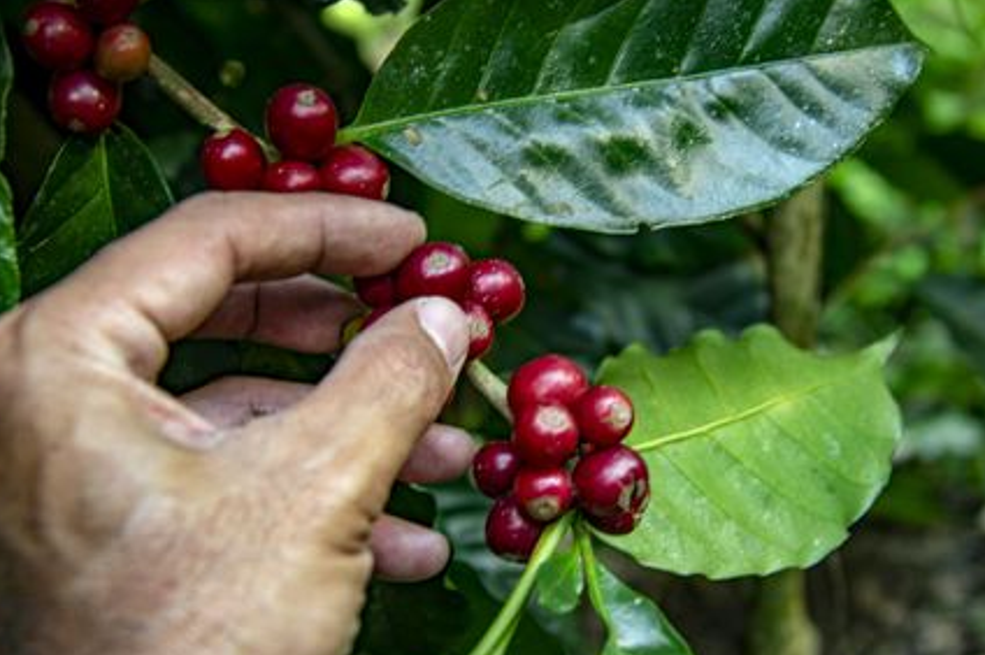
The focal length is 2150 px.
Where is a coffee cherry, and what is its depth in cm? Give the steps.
Pixel: (303, 121)
Opposite edges: (289, 84), (317, 159)
Size in the image = sqrt((317 - 289)^2 + (159 - 84)^2) = 80 px
Physical size: about 1.5 cm
Distance from the camera = focal length * physical size / size in the image = 2150 * 1.5 / 80 = 40.3 cm
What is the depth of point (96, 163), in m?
0.43
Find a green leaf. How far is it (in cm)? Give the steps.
Pixel: (753, 451)
Opposite edges: (602, 537), (897, 412)
Size in the image = sqrt((897 - 602)^2 + (537 - 412)^2) = 320 px
Physical size: about 6.7 cm
Distance from the camera = focal length * physical size / size in the image = 2150 * 6.7 / 320 = 45.0 cm
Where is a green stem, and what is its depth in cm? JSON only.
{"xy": [498, 623], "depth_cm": 37.9}
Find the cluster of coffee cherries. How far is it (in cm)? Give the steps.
Pixel: (561, 458)
Opposite edges: (523, 558), (588, 382)
Size in the image = sqrt((588 - 523)^2 + (558 - 382)^2) = 188 px
Physical size: about 3.5 cm
Distance from the camera = focal length * physical size / size in the image = 2150 * 3.5 / 188 = 40.0 cm
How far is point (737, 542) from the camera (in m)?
0.43
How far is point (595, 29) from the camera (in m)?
0.42
